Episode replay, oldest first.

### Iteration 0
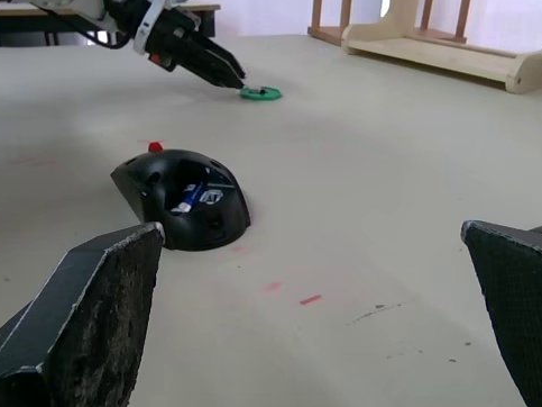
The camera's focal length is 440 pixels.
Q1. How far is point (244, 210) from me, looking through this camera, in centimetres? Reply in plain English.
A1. Estimated at 25.8 cm.

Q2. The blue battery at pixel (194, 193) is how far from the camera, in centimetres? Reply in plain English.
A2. It's 24.7 cm away.

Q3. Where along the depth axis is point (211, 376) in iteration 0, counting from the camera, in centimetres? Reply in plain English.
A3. Estimated at 16.3 cm.


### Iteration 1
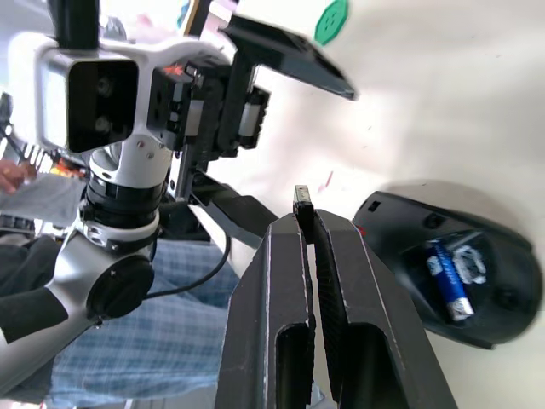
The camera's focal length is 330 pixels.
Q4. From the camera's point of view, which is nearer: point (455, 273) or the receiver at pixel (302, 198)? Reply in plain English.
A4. The receiver at pixel (302, 198) sits closer.

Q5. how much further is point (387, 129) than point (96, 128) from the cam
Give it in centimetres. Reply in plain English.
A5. 8.8 cm.

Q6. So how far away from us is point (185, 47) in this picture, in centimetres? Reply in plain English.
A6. 17.8 cm, roughly.

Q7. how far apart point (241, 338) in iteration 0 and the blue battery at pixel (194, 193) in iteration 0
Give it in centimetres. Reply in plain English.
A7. roughly 9.5 cm


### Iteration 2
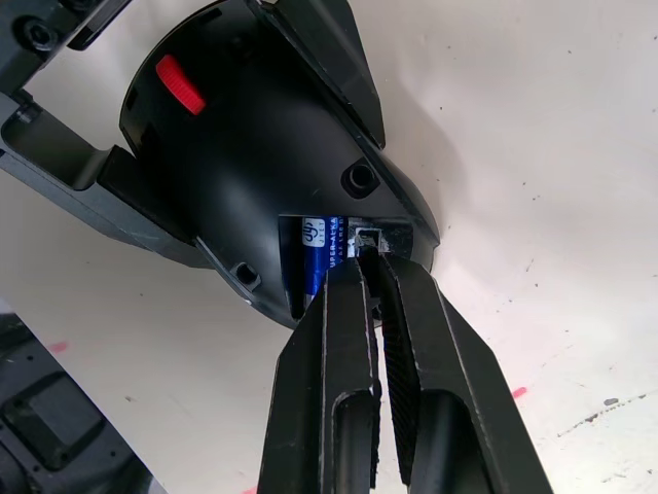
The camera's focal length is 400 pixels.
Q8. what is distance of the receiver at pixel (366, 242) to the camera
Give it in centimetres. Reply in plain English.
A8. Approximately 11.2 cm.

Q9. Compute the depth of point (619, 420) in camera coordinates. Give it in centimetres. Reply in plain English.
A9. Roughly 13.6 cm.

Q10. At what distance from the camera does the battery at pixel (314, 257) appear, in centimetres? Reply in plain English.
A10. The battery at pixel (314, 257) sits about 11.9 cm away.

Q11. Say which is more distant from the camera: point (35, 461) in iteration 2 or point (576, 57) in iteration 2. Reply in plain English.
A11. Point (35, 461) in iteration 2 is deeper.

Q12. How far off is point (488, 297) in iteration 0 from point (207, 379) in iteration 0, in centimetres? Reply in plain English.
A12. 10.8 cm or so.


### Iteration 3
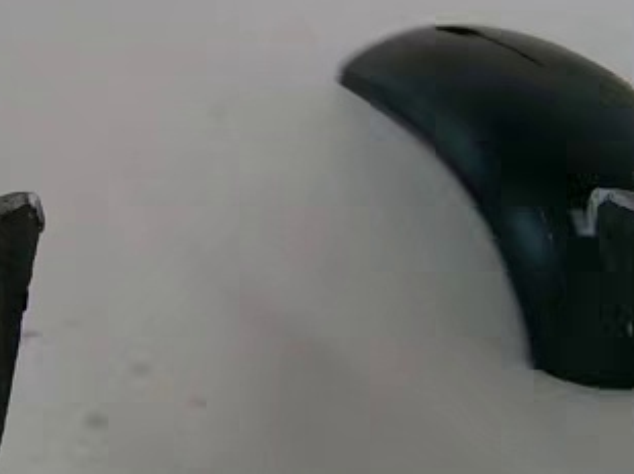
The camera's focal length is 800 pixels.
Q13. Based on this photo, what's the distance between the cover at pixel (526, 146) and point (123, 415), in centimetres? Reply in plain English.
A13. 9.8 cm or so.

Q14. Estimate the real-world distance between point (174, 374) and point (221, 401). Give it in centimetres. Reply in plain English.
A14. 1.1 cm or so.

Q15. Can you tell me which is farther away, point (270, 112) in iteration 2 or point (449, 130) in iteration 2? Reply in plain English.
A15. That would be point (449, 130) in iteration 2.

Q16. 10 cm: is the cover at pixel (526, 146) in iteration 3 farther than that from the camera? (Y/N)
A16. Y

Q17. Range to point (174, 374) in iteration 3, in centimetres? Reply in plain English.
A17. 15.7 cm or so.

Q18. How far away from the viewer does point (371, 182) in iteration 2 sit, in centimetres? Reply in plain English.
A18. Around 10.5 cm.

